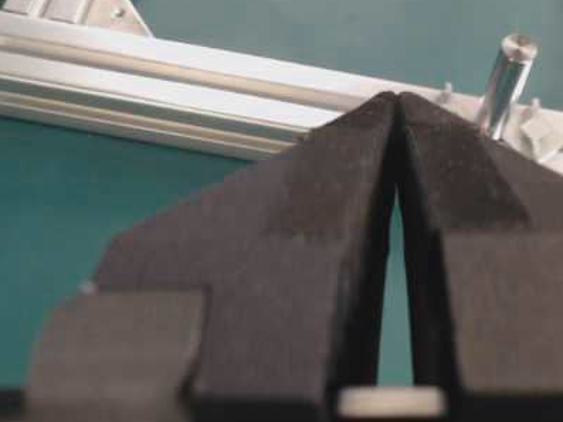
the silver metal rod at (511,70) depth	306 millimeters
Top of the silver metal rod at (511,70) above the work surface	74 millimeters
